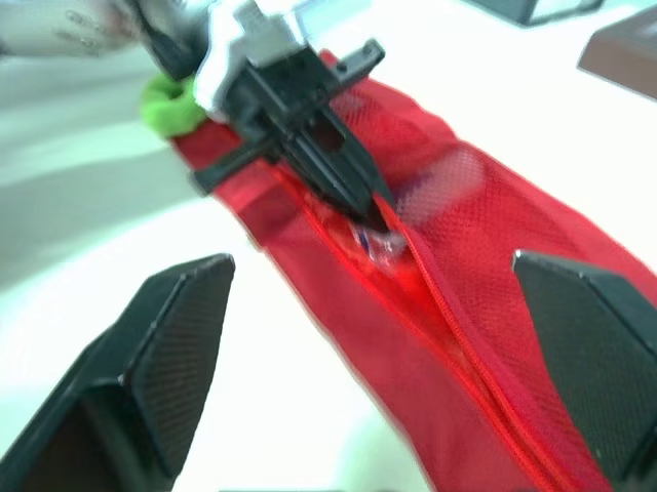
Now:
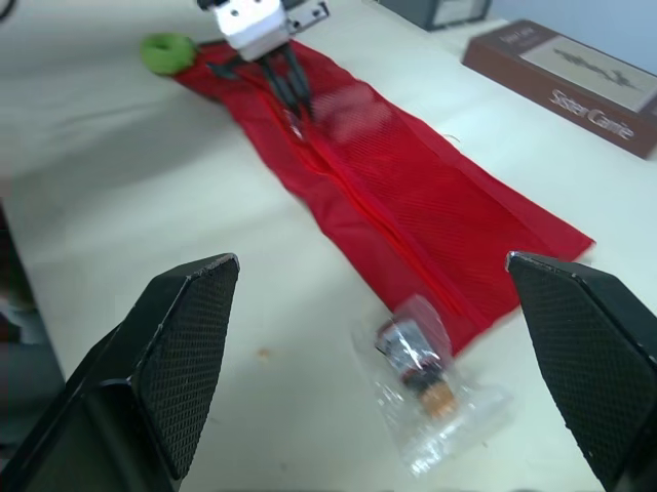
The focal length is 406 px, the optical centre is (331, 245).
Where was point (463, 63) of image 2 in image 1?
[581, 65]
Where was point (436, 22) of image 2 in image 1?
[536, 13]
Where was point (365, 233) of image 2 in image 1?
[438, 370]
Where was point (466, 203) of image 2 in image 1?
hidden
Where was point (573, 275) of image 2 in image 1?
on the gripper
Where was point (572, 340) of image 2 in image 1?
on the gripper
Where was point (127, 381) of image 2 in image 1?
on the gripper
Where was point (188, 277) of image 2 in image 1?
on the gripper
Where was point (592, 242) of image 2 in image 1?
out of view
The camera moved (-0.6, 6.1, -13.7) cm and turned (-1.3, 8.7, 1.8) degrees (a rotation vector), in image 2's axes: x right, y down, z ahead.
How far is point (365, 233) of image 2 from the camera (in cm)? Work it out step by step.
Same point in image 1: (438, 370)
Lens distortion: small
Without the rotation = (438, 370) rotated by (1.3, -8.7, -1.8) degrees = (377, 354)
Disparity in y = 354 - 233 = 121 px
Pixels from centre = 354 - 245 = 109 px
Depth = (focal length · move down - pixels from centre · move ahead) / disparity = (406 · 6.1 - 109 · (-13.7)) / 121 = (2476.6 - (-1493.3)) / 121 = 3969.9 / 121 = 32.8 cm
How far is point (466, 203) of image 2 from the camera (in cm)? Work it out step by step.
Same point in image 1: hidden, so can't triangulate
Depth by eye ≈ 36.2 cm
